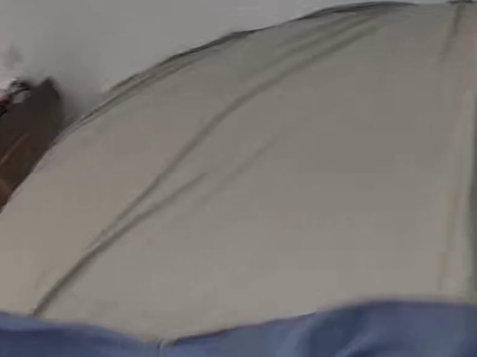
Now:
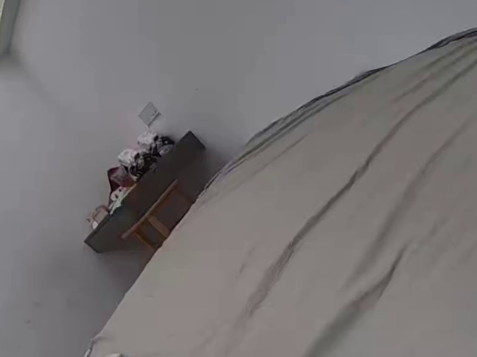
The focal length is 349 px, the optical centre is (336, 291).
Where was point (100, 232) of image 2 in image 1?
out of view
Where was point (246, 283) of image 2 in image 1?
[41, 293]
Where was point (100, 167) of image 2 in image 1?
out of view
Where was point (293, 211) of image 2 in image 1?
[98, 206]
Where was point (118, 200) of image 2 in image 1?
out of view
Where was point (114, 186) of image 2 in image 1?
out of view
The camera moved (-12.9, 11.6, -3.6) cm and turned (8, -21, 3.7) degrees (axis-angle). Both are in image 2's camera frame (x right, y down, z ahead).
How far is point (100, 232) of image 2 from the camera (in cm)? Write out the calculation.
In image 1: out of view, so can't triangulate
Depth by eye ≈ 175.1 cm
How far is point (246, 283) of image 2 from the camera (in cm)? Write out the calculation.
In image 1: (41, 293)
Lens distortion: too large to triangulate
Depth by eye ≈ 61.0 cm
